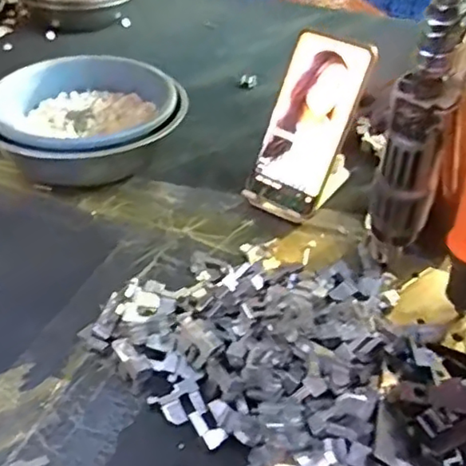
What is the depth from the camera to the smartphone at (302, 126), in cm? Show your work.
Edge pixels: (346, 41), (282, 219)
Actual size across the line of sight ≈ 17.7 cm
Apparent size = √((346 − 282)² + (219 − 41)²) = 189 px
Focal length ≈ 600 px
Distance from the camera = focal length × actual size / apparent size = 600 × 17.7 / 189 = 56.2 cm
